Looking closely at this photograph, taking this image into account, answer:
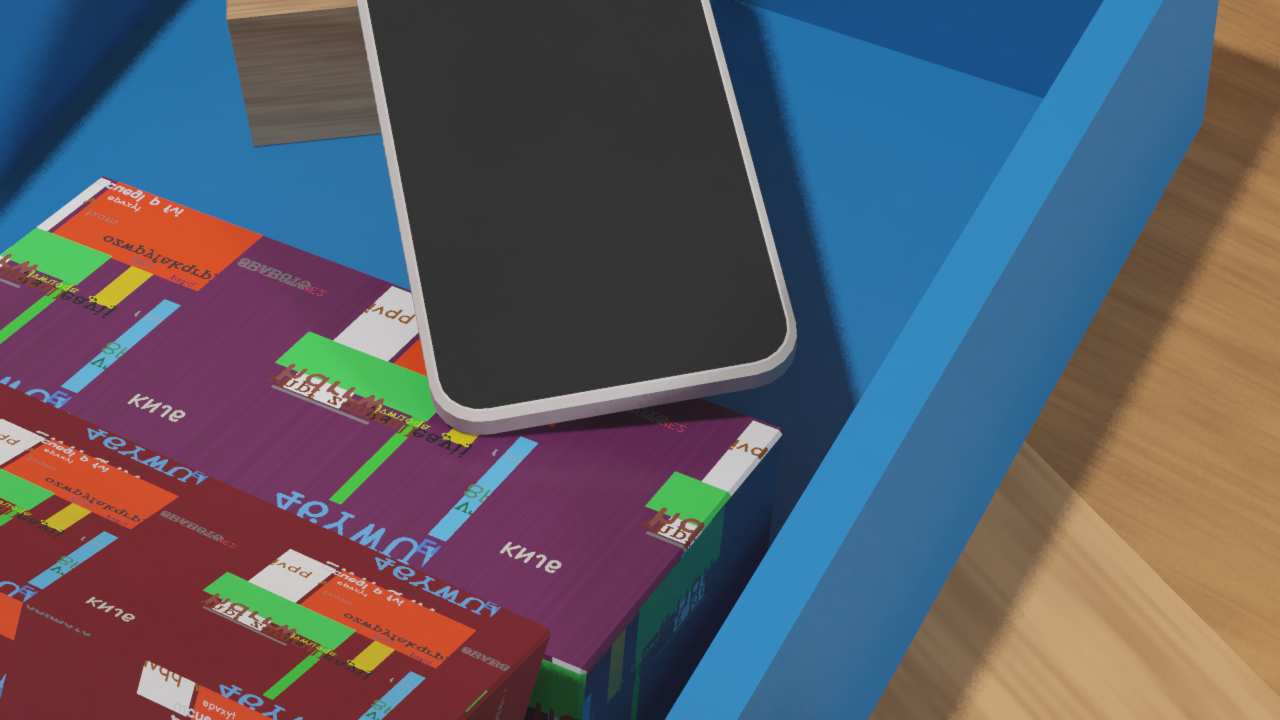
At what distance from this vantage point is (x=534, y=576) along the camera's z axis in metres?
0.57

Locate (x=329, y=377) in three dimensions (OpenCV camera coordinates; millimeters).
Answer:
(-63, 4, 613)

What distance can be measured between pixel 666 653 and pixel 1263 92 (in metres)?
0.23

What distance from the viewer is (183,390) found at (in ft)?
1.99

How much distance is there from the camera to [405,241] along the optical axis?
618 mm

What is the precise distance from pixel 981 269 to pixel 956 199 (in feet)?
0.37

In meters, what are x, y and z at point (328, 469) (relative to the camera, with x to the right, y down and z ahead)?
(-0.061, 0.021, 0.589)

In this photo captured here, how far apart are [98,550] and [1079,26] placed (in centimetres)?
29.0

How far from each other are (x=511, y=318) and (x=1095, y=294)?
0.14m

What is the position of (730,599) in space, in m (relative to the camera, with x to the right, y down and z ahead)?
(0.018, 0.049, 0.616)

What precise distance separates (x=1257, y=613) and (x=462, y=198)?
0.609ft

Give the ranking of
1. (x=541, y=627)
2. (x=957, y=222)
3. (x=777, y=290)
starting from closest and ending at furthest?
(x=541, y=627)
(x=777, y=290)
(x=957, y=222)

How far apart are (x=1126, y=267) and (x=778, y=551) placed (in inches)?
6.85

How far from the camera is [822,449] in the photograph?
2.147 feet

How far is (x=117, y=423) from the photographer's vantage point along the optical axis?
1.955 ft

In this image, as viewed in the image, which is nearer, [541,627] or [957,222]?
[541,627]

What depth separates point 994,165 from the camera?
27.83 inches

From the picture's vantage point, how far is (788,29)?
740 millimetres

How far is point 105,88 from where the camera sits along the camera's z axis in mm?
739

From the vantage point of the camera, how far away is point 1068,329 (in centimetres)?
66.0

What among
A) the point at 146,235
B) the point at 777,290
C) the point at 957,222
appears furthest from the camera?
the point at 957,222

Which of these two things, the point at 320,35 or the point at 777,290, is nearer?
the point at 777,290

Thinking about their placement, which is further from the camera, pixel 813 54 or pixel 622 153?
pixel 813 54
